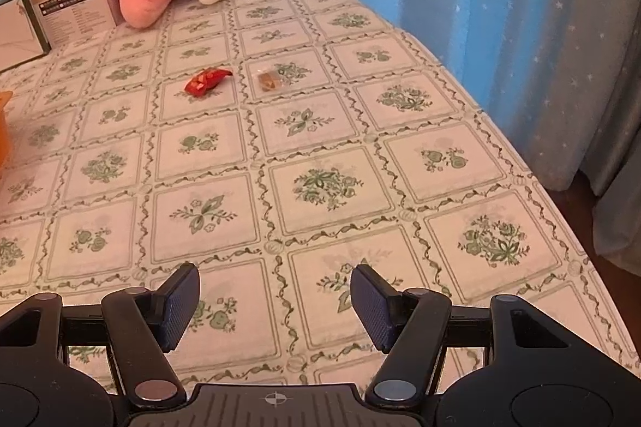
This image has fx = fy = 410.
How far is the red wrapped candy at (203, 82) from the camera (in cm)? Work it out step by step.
Actual size ≈ 4.8 cm
Edge pixels: (188, 94), (223, 68)
Size in pixels = √((223 − 188)² + (94 − 68)²) = 44 px
Depth = focal length × actual size ÷ size in pixels = 410 × 4.8 ÷ 44 = 44.7 cm
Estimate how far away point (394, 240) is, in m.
0.273
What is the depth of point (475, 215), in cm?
27.3
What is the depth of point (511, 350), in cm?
6.1
